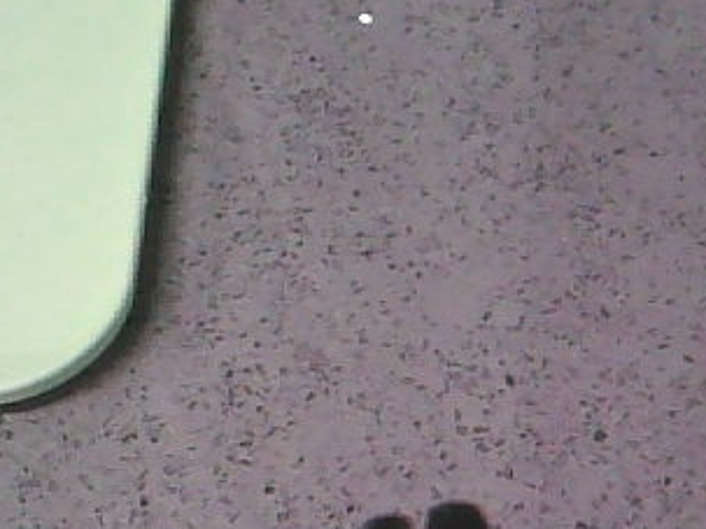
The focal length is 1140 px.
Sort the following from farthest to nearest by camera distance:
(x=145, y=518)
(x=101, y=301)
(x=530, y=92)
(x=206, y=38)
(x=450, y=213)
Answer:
(x=206, y=38)
(x=530, y=92)
(x=450, y=213)
(x=101, y=301)
(x=145, y=518)

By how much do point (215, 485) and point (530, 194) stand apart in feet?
0.400

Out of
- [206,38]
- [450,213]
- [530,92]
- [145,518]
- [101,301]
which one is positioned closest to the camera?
[145,518]

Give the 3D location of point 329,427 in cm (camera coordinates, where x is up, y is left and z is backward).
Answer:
(-4.1, 0.6, -29.0)

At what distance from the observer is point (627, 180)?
329mm

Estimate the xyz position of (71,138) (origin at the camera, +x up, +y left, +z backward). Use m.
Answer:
(0.038, 0.085, -0.352)

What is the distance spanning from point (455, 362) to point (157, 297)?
85 mm

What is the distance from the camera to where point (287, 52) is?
0.371 m

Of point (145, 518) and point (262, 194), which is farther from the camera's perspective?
point (262, 194)

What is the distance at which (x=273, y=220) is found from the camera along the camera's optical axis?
331 millimetres

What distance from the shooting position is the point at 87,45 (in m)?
0.376

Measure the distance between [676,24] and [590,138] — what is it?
0.057 meters

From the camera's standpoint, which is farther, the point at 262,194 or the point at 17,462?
the point at 262,194

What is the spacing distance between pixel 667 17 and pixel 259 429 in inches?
7.47

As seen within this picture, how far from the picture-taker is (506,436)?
284 mm

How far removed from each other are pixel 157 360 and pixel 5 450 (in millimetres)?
43

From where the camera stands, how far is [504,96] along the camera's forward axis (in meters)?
0.352

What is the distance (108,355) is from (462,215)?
0.105m

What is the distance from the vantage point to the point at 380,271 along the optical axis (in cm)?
31.8

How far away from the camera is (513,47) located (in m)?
0.365

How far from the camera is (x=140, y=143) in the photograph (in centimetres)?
34.6

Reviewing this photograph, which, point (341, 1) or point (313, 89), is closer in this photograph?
point (313, 89)

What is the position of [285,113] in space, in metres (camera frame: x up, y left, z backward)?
(0.047, 0.021, -0.356)
